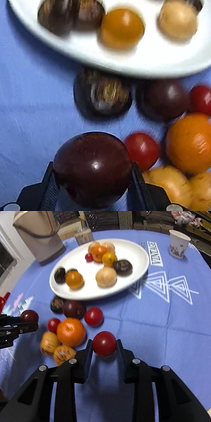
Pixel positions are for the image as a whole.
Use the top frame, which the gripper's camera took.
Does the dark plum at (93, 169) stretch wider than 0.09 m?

no

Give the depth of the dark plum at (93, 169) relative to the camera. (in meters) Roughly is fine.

around 0.10 m

